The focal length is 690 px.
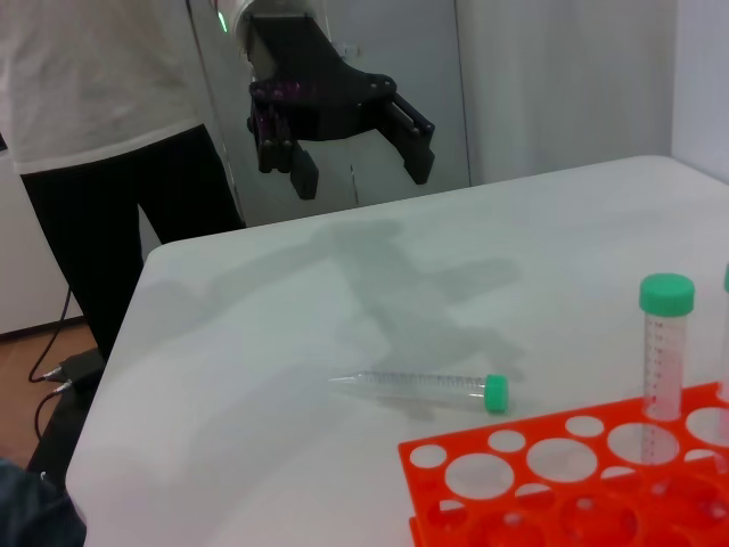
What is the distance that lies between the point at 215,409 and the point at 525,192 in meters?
0.433

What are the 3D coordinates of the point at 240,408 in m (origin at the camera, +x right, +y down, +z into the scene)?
(-0.084, 0.086, 0.444)

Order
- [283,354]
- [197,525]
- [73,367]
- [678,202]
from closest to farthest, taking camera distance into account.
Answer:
[197,525], [283,354], [678,202], [73,367]

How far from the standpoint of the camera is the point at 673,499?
0.918ft

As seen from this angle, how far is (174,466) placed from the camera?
40.1 cm

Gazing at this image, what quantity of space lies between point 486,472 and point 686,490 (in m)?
0.081

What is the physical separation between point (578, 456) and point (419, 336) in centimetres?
19.8

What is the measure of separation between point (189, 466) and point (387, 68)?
1.313 meters

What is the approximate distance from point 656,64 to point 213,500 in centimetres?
72.6

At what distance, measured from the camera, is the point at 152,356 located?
514 millimetres

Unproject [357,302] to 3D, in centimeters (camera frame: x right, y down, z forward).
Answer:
(-1.2, 2.2, 55.7)

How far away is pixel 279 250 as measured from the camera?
668 millimetres

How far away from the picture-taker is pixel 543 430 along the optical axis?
315 millimetres

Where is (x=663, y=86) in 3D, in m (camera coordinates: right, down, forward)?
(0.344, -0.224, 0.824)

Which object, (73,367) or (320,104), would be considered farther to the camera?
(73,367)

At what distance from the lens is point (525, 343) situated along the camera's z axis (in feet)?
1.566

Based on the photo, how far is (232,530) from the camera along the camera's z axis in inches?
13.88

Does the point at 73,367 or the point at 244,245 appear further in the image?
the point at 73,367

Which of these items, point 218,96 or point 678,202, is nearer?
point 678,202

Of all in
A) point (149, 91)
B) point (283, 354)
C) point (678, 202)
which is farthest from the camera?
point (149, 91)

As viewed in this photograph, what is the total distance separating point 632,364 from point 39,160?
92.0cm

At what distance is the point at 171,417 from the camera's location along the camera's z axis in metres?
0.444

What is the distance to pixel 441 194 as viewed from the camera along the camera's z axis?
2.486 ft
